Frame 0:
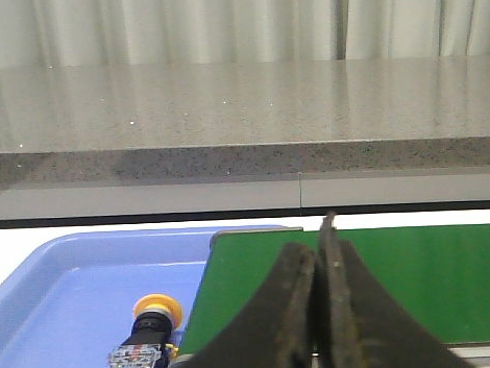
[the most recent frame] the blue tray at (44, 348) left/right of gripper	Left
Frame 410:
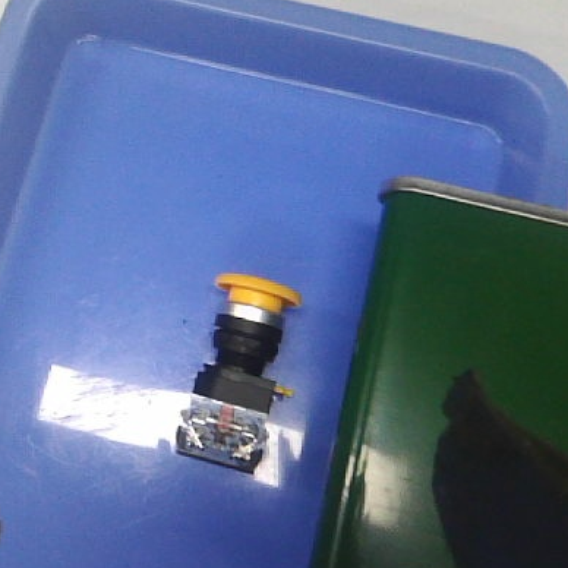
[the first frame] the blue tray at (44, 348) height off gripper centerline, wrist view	Down: 20.8 cm
